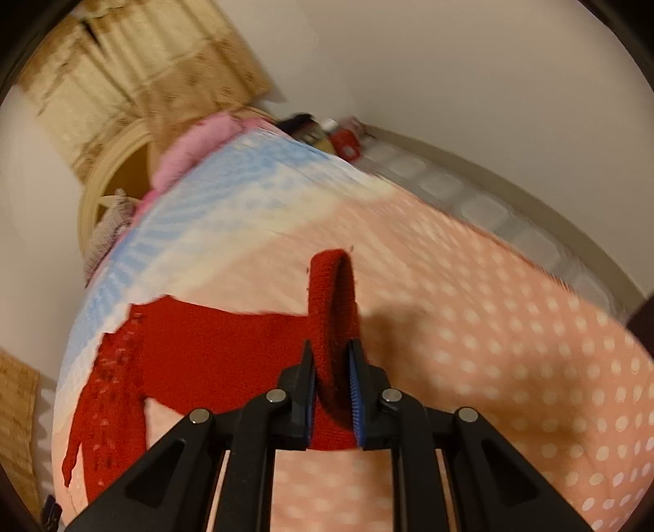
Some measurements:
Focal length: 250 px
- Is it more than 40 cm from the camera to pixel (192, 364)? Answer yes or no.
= no
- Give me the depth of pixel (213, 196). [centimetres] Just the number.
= 49.8
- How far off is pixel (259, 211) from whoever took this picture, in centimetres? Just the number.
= 34.2
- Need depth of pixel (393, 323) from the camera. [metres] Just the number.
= 0.166
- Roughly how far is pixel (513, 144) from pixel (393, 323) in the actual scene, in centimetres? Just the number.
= 91.1
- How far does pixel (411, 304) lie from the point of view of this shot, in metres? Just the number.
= 0.168
